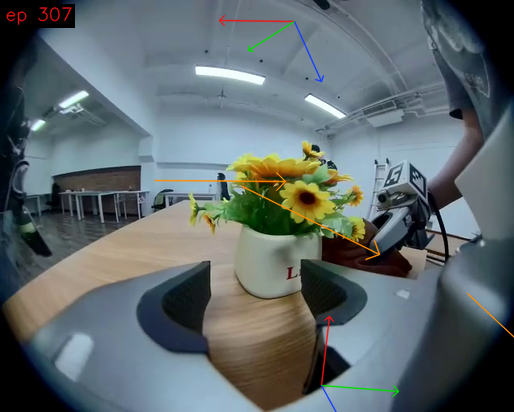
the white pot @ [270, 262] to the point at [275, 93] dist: 3.6 metres
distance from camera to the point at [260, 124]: 3.1 metres
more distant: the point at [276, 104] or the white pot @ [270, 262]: the point at [276, 104]
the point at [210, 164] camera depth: 3.0 metres
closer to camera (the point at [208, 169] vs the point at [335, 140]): the point at [208, 169]
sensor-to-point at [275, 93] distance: 2.4 metres
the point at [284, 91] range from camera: 2.3 metres
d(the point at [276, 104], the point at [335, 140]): 2.6 metres
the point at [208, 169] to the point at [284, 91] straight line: 2.7 metres
